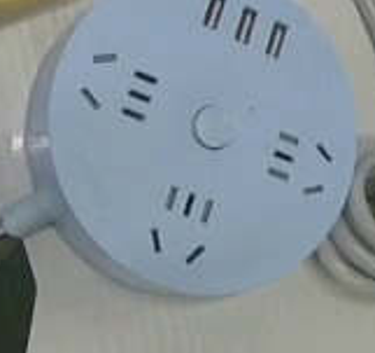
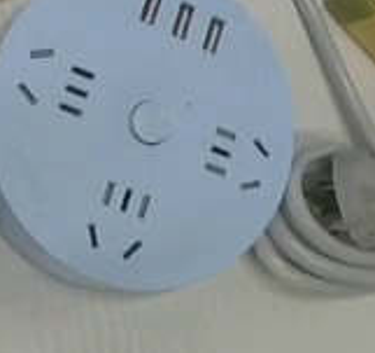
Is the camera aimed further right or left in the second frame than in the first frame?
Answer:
Right.
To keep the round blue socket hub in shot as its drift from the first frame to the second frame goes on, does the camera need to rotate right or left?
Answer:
Left.
